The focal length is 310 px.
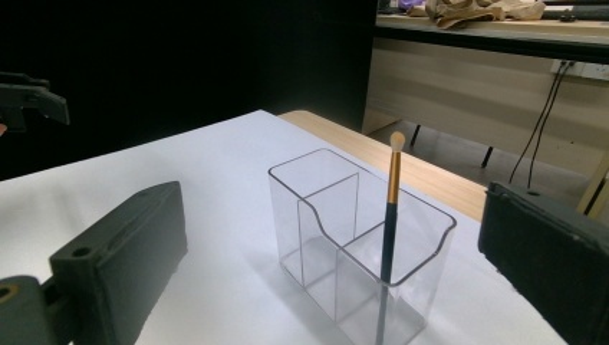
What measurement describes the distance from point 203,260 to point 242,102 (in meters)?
1.040

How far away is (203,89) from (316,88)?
0.514 meters

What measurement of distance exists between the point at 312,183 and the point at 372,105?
1592 millimetres

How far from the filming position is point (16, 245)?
0.329 m

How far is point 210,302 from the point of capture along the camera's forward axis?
259 millimetres

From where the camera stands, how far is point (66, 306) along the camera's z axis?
4.8cm

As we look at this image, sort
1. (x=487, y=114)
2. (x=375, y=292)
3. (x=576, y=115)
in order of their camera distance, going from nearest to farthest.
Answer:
(x=375, y=292) < (x=576, y=115) < (x=487, y=114)

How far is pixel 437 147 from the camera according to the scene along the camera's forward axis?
72.62 inches

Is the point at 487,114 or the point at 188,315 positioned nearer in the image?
the point at 188,315

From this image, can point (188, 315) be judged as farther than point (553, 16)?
No

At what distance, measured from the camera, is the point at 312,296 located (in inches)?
10.06

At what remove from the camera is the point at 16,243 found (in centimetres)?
33.1

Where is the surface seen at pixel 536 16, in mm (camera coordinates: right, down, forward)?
(869, -579, 1157)

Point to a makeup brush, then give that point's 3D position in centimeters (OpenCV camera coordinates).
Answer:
[389, 216], at (5.8, 3.0, 21.1)

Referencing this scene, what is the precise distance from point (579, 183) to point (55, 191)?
1.928m

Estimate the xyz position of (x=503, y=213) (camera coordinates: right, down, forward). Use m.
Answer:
(0.048, 0.010, 0.074)

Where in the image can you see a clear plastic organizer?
(359, 240)

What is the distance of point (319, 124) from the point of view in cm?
62.6

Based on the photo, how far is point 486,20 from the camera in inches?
46.25
